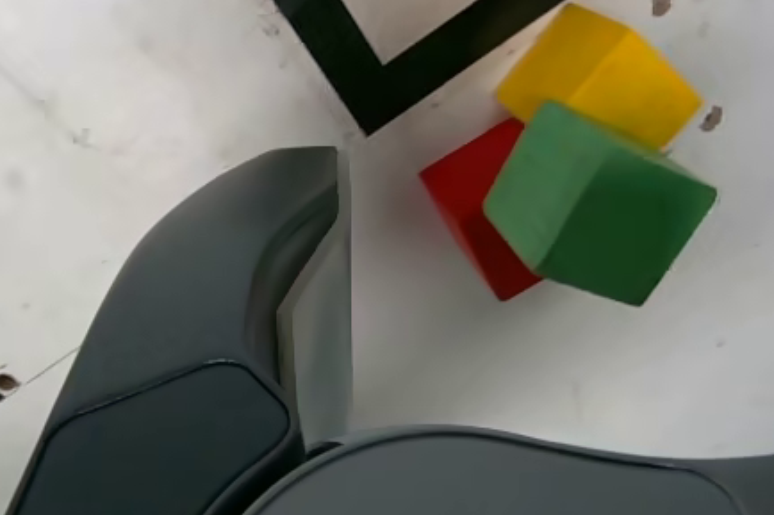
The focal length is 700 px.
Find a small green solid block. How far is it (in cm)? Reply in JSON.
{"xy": [592, 207], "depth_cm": 18.4}
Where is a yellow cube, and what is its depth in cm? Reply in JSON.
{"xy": [589, 63], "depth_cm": 21.1}
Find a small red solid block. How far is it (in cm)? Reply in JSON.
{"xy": [459, 180], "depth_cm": 24.1}
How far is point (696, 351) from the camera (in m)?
0.325
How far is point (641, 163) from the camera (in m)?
0.180
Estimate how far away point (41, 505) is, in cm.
6.5
